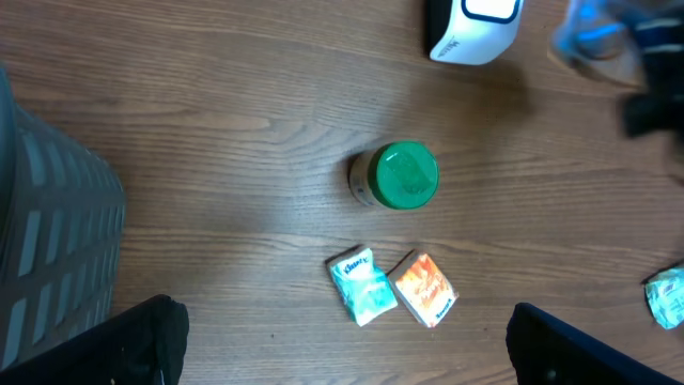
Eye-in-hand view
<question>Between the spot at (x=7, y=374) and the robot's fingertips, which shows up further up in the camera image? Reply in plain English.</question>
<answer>In the camera image, the robot's fingertips appear further up.</answer>
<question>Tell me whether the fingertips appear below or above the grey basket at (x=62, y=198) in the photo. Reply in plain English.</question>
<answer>In the photo, the fingertips are below the grey basket at (x=62, y=198).</answer>
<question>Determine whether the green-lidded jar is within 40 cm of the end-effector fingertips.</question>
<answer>Yes.</answer>
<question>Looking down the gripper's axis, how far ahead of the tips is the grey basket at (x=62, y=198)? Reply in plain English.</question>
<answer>In the pointing direction, the distance still to close between the jaws and the grey basket is 8.2 cm.</answer>
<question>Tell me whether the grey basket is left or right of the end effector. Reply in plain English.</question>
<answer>In the photo, the grey basket is found to the left of the gripper.</answer>
